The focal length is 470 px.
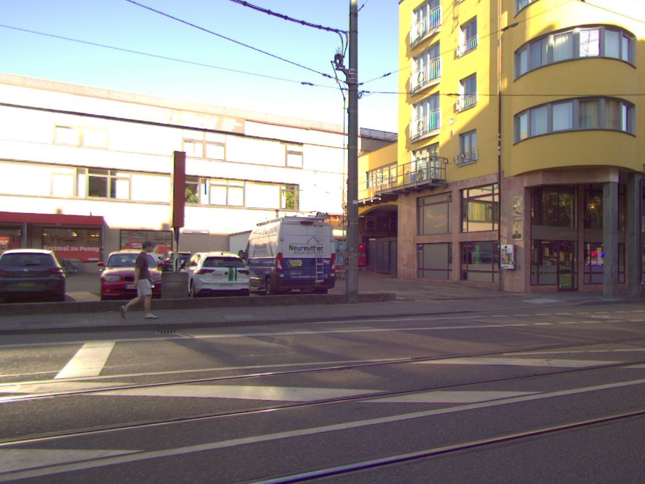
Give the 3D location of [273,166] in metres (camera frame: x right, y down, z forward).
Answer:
(-3.46, -5.24, 34.75)

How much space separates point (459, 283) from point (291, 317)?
12239mm

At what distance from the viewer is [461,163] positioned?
2317 cm

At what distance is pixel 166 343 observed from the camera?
36.8ft

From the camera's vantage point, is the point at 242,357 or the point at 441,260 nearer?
the point at 242,357

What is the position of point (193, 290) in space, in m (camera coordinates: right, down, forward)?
(-3.81, 1.38, 14.31)

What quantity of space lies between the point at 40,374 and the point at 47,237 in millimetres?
20838

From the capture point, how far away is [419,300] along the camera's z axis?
19535 millimetres

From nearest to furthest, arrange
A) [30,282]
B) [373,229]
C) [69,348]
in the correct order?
1. [69,348]
2. [30,282]
3. [373,229]

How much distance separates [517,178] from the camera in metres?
19.7

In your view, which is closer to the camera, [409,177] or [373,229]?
[409,177]

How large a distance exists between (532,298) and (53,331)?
55.4 feet

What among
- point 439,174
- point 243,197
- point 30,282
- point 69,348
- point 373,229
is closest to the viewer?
point 69,348

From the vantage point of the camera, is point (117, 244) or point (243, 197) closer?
point (117, 244)

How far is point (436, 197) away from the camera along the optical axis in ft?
83.0

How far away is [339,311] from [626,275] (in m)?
12.8

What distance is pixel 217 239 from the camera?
107 ft

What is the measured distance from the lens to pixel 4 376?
875 cm

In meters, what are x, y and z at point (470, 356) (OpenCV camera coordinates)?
(2.81, 2.09, 8.74)

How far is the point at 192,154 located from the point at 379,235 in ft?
49.6

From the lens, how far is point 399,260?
28.7 meters

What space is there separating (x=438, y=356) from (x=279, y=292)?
6.81 meters

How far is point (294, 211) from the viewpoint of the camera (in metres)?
35.5
